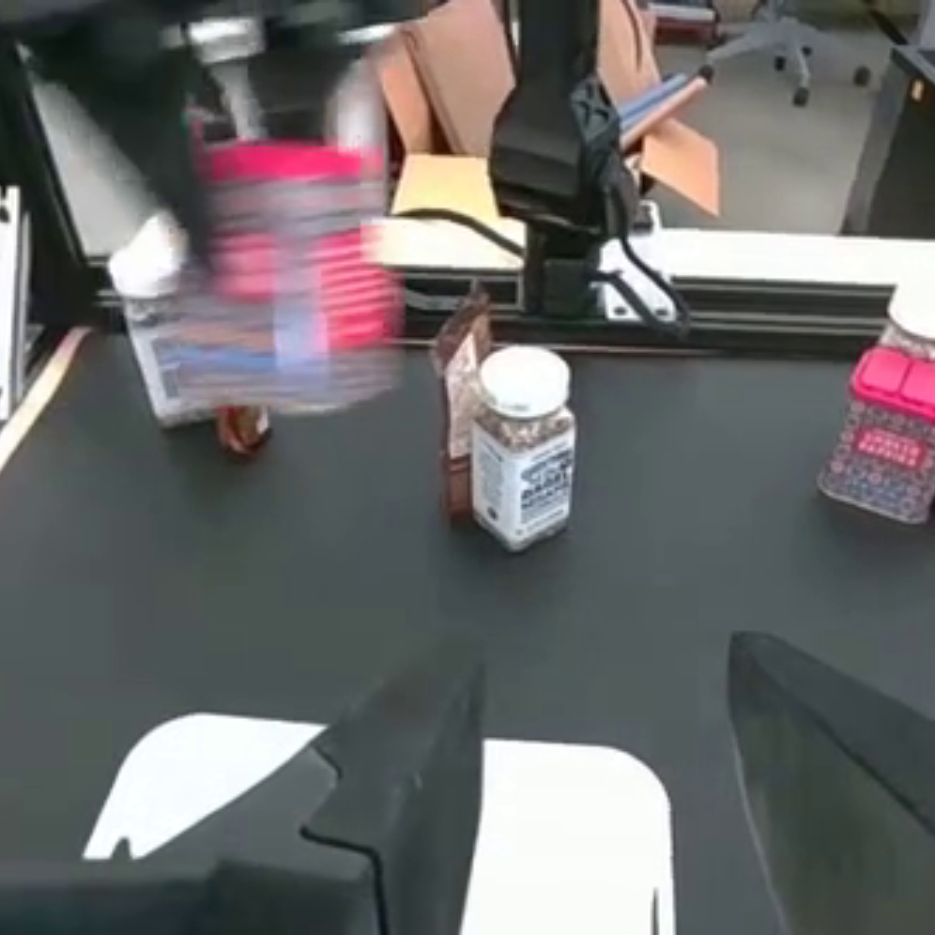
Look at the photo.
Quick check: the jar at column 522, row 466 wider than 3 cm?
yes
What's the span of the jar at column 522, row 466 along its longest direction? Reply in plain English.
I'd put the jar at column 522, row 466 at 11.2 cm.
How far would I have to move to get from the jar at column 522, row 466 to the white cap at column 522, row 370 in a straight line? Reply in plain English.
~4.9 cm
